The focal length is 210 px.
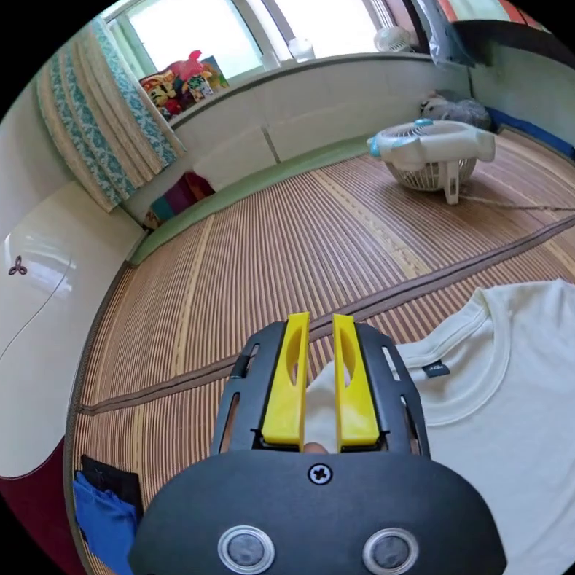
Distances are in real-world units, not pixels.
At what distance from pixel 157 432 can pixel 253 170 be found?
1668 millimetres

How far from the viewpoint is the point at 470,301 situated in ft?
0.905

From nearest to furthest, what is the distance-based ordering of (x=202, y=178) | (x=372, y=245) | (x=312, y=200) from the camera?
(x=372, y=245), (x=312, y=200), (x=202, y=178)

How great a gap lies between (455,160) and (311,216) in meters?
0.507

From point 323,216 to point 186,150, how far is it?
133.2cm

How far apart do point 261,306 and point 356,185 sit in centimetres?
63.6

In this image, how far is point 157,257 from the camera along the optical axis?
45.66 inches

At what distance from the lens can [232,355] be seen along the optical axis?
1.479ft

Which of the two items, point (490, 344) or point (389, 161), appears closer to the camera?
point (490, 344)

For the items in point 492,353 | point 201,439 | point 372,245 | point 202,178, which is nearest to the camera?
point 492,353

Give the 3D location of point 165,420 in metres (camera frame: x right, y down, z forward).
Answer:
(-0.332, 0.326, 0.412)

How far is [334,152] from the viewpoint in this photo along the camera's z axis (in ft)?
3.901

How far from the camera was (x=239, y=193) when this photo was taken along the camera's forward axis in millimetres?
1248

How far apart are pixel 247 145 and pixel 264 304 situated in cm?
140.8

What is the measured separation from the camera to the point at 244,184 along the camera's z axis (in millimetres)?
1358

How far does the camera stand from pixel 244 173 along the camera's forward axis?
1480mm

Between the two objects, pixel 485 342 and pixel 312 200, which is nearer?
pixel 485 342

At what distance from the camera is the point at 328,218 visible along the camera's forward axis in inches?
25.81

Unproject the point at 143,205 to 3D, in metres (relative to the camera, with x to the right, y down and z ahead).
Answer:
(-1.229, -0.731, 1.474)

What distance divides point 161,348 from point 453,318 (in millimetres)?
780

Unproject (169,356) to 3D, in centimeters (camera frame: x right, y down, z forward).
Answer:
(-36.9, 19.5, 55.5)

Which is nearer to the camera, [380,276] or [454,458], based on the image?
[454,458]

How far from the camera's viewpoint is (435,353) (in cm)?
24.1
